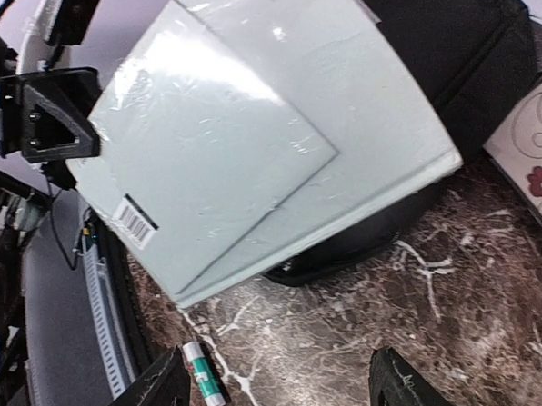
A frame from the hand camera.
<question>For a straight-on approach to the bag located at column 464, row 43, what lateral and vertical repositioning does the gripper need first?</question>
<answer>That's 7.0 inches to the right and 5.2 inches up.</answer>
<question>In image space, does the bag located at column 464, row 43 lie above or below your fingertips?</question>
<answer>The bag located at column 464, row 43 appears above the fingertips in the shot.</answer>
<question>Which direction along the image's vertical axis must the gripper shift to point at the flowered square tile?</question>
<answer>The answer is up.</answer>
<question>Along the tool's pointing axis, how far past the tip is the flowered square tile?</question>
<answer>Approx. 6.9 inches.</answer>
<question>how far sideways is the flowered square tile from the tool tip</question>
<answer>Approximately 9.8 inches to the right.</answer>
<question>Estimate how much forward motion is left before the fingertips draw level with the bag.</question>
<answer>The bag: 8.6 inches.</answer>
